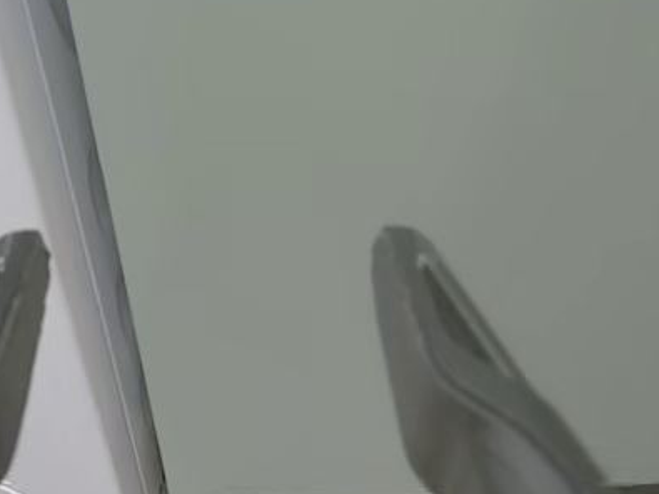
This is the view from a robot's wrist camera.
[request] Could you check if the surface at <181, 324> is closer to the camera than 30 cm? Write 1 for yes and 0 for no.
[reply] 0
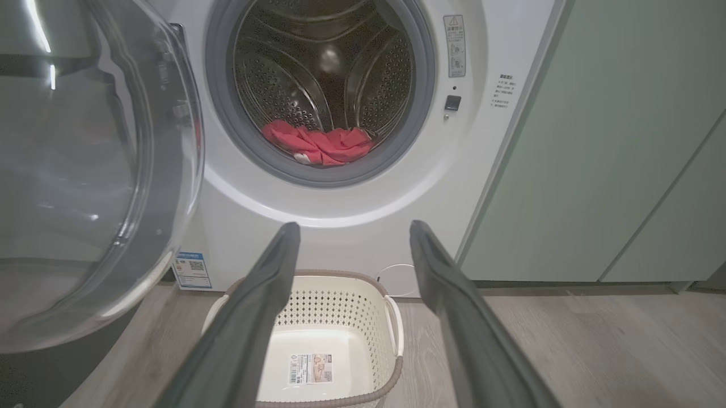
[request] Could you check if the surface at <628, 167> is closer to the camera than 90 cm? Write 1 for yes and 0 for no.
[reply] 1
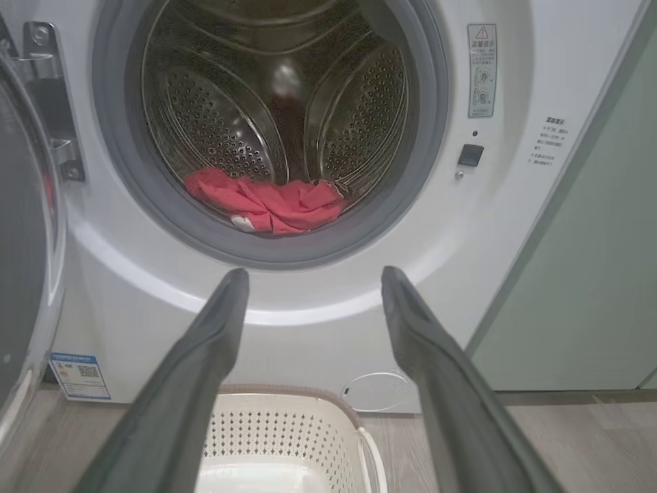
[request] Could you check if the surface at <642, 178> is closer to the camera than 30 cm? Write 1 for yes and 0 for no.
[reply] 0
